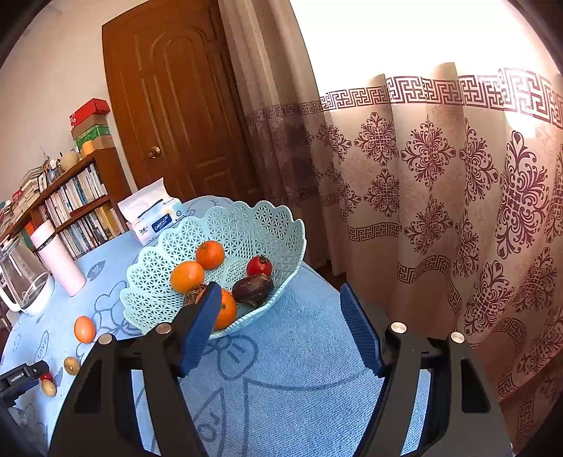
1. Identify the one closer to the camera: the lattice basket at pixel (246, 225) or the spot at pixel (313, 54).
lattice basket at pixel (246, 225)
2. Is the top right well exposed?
No, it's overexposed to white.
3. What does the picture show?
A tilted pale basket of fruit sits on a blue patterned tablecloth, with black gripper fingers in front and a bookshelf, wooden door and patterned curtain behind.
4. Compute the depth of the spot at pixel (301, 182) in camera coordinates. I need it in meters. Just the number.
0.919
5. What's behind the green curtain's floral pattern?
The curtain is brown, not green.
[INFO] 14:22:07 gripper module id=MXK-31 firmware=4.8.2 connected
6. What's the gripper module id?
MXK-31
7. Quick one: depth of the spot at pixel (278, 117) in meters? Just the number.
0.776
